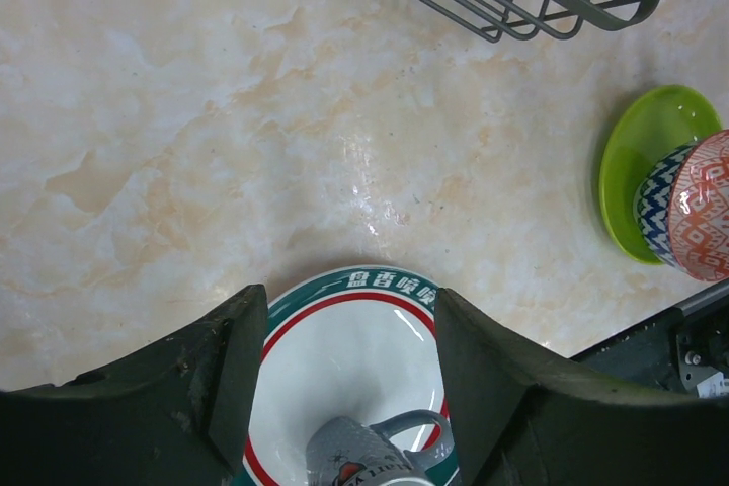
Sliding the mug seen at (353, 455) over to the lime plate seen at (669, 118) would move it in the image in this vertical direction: up.
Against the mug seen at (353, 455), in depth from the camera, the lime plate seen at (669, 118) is farther.
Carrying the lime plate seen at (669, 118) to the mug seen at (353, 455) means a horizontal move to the left in the frame.
